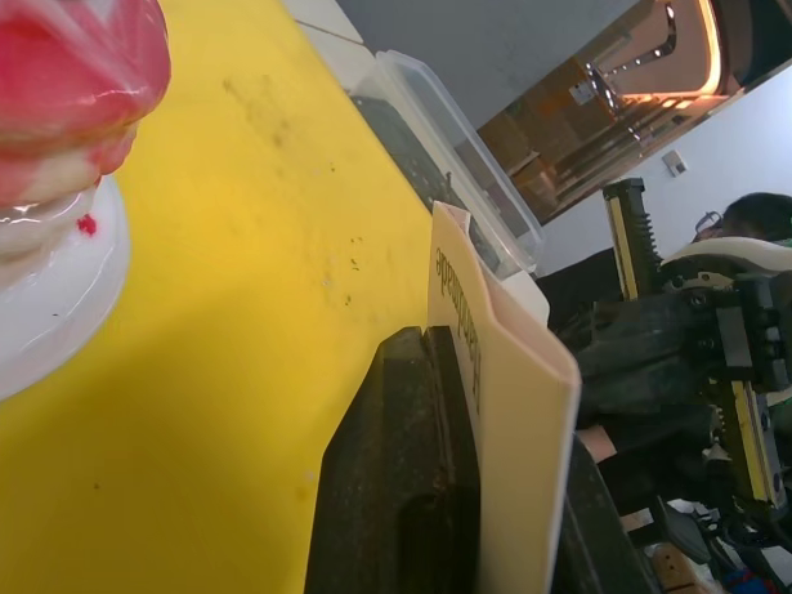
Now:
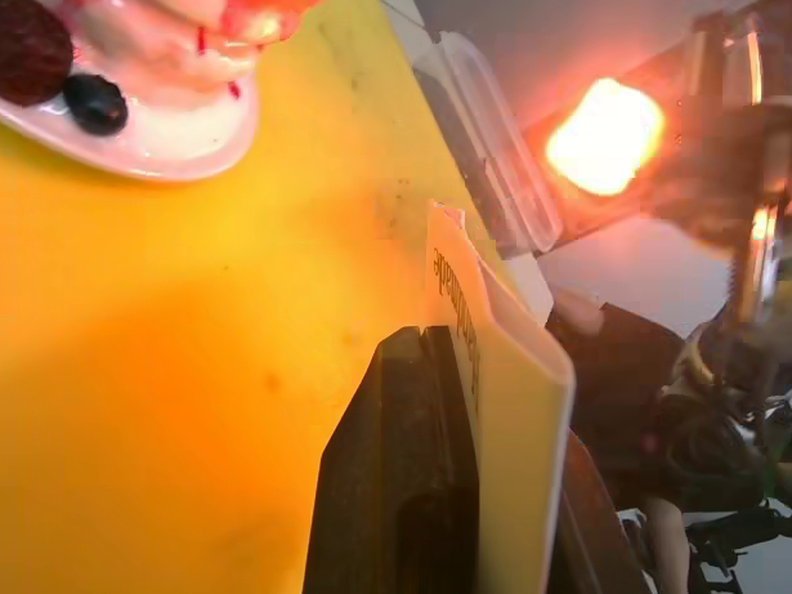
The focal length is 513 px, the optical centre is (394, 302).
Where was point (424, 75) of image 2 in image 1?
[367, 100]
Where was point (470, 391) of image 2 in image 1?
on the gripper
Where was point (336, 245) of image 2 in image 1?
[275, 358]
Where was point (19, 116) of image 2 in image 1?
out of view
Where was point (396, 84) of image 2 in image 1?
[331, 121]
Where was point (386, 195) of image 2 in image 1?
[336, 262]
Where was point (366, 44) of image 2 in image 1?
[288, 86]
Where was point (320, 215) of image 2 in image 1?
[247, 327]
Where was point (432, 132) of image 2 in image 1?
[383, 163]
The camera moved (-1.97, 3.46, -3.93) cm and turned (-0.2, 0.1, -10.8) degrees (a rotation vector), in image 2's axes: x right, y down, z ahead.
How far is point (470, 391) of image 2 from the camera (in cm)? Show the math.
Match in image 1: it moves with the camera, so can't triangulate
Depth by eye ≈ 6.5 cm
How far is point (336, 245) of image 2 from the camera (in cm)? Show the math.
Match in image 1: (275, 358)
Lens distortion: small
With the camera's turn undone = (275, 358) rotated by (0.2, -0.1, 10.8) degrees = (266, 333)
Shift in y = 333 − 245 = 88 px
Pixels from centre = 333 − 302 = 31 px
Depth = (focal length × move down − pixels from centre × move ahead) ÷ shift = (513 × 3.46 − 31 × (-3.93)) ÷ 88 = (1774.98 − (-121.83)) ÷ 88 = 1896.81 ÷ 88 = 21.6 cm
